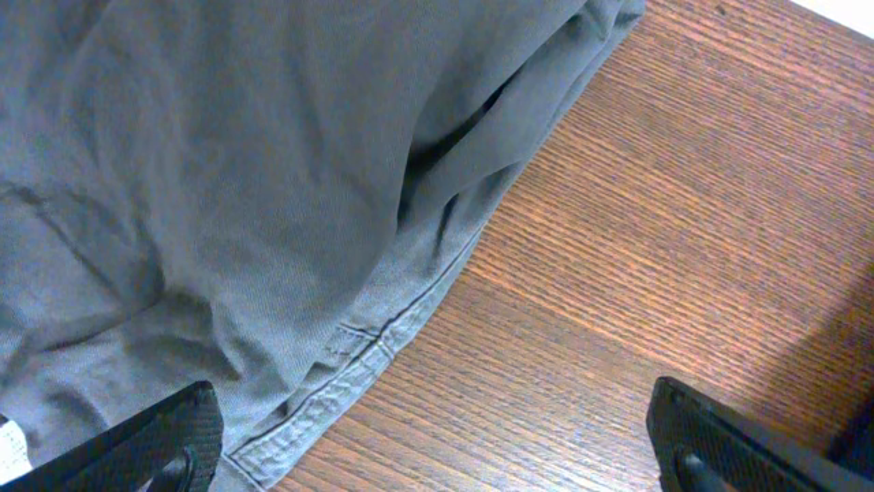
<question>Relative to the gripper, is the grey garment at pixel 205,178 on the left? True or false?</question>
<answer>True</answer>
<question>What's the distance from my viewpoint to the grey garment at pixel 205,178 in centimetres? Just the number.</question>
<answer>11.2</answer>
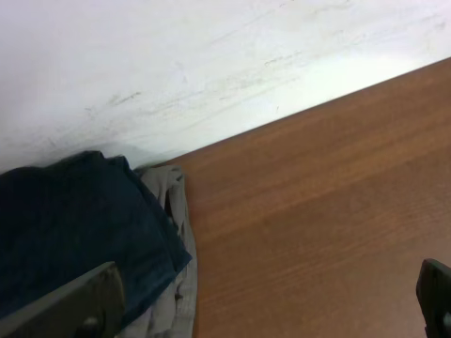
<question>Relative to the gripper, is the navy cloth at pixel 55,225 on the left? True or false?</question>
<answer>True</answer>
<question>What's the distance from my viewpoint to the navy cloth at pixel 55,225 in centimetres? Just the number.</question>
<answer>39.9</answer>
